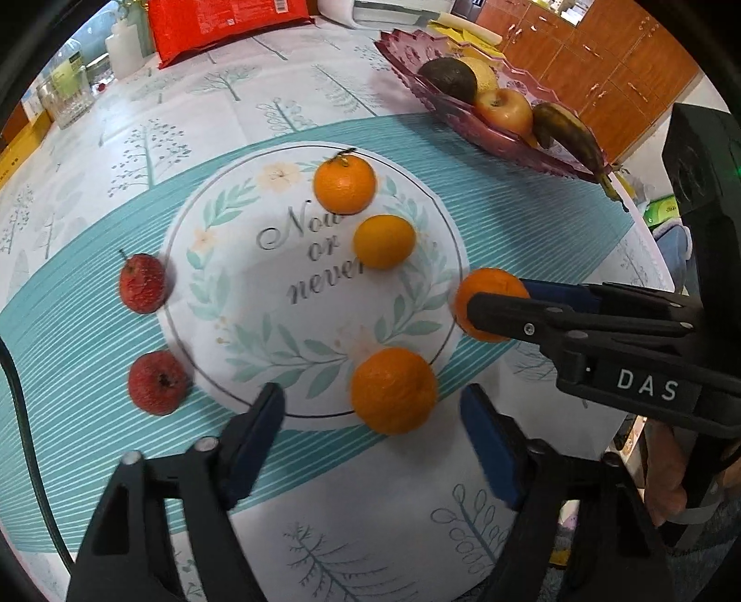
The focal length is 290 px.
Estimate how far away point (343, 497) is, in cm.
12.5
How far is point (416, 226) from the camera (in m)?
0.186
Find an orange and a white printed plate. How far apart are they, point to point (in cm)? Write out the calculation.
Orange: at (394, 385), depth: about 11.5 cm
White printed plate: at (273, 297), depth: about 15.1 cm
Difference across the image: about 7.4 cm
Depth difference = 15.1 - 11.5 = 3.6 cm
Distance = sqrt(difference across the image^2 + depth difference^2) = sqrt(7.4^2 + 3.6^2) = 8.2 cm
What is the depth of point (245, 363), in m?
0.137
